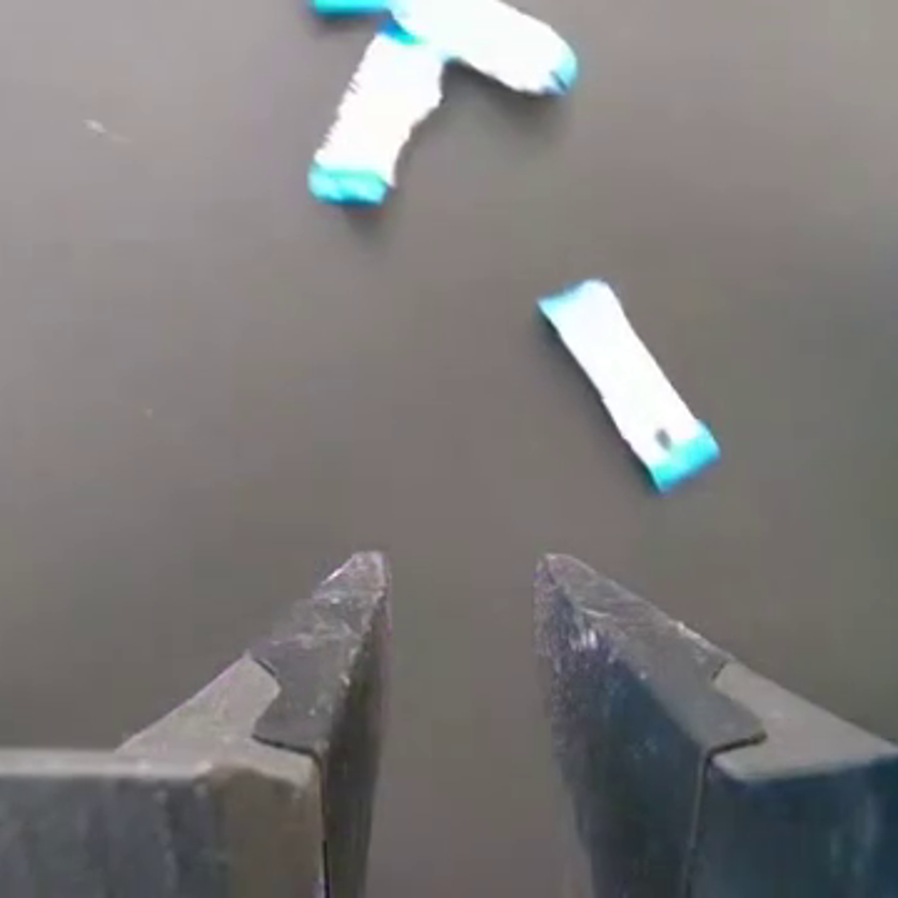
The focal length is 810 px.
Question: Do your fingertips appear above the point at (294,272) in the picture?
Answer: no

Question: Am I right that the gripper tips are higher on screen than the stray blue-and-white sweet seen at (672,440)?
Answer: no

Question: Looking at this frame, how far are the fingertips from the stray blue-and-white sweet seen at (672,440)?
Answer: 287 millimeters

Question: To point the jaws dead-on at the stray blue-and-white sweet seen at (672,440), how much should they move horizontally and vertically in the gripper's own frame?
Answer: 115 millimeters right, then 64 millimeters down

